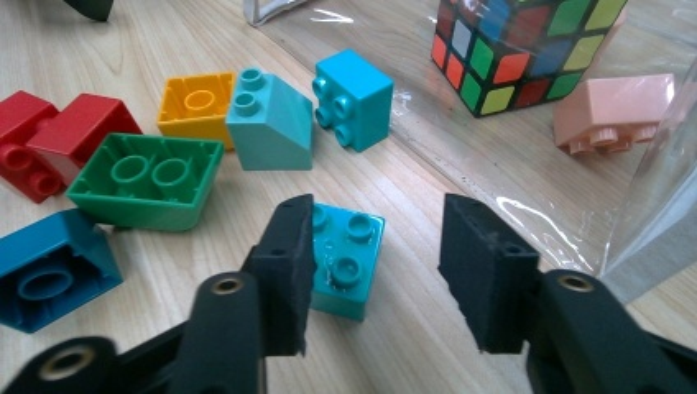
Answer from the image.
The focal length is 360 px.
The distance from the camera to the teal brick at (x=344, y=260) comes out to 10.0 centimeters.
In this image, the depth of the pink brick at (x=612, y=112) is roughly 13.9 centimeters.
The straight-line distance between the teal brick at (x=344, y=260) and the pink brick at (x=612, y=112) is 12.2 centimeters.
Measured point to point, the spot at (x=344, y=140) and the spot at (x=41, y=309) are 12.8 centimeters apart.
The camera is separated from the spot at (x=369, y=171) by 16.1 centimeters.
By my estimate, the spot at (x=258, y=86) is 14.9 centimeters from the camera.
